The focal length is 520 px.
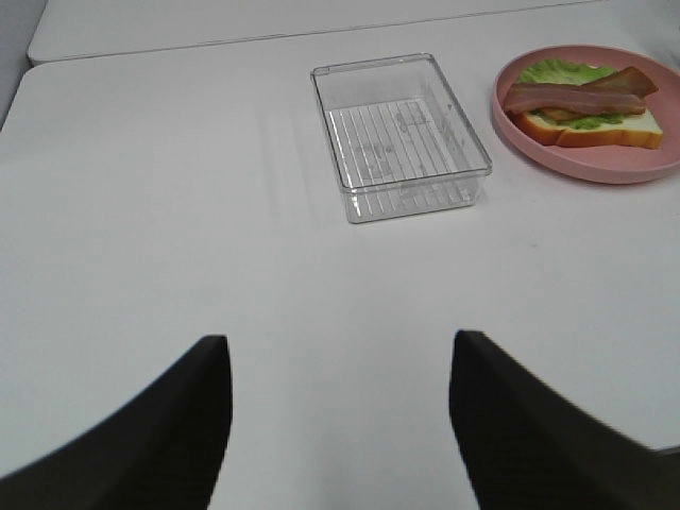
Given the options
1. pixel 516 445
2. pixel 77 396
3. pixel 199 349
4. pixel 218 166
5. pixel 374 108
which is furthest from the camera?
pixel 374 108

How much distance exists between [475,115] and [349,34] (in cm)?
22.3

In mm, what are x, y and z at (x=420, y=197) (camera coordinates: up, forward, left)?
(31, 473, -74)

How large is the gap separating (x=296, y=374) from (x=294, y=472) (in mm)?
66

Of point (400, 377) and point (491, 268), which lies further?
point (491, 268)

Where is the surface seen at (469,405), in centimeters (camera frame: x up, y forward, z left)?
(-3.5, 10.7, -2.7)

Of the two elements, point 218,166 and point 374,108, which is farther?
point 374,108

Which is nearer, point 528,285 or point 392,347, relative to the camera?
point 392,347

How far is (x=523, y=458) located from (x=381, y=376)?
0.30 m

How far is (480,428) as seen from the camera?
10.1 cm

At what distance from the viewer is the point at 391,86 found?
1.913 ft

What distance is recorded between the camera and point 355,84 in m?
0.57

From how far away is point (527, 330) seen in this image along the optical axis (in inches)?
15.79

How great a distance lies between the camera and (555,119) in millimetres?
527

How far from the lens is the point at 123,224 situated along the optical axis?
0.48m

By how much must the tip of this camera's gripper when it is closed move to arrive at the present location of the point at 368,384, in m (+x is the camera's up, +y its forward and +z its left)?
(-0.077, 0.255, -0.021)

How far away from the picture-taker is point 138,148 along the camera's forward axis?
0.55m

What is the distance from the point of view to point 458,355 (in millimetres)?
113

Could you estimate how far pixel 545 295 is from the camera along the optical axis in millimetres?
422

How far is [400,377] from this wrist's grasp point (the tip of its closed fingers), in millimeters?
271

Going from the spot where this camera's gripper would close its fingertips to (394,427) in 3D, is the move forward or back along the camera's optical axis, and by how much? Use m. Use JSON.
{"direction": "forward", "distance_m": 0.234}

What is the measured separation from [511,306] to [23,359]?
37.4cm

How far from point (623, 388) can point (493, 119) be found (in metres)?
0.31

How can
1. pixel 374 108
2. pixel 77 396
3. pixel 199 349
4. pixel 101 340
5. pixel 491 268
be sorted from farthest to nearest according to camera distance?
pixel 374 108 > pixel 491 268 > pixel 101 340 > pixel 77 396 > pixel 199 349

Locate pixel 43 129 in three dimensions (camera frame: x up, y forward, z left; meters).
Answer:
(0.112, 0.575, 0.321)

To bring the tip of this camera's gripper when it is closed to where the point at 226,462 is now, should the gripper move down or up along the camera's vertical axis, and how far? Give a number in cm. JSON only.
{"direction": "down", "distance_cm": 11.8}

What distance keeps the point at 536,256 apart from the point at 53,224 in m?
0.43
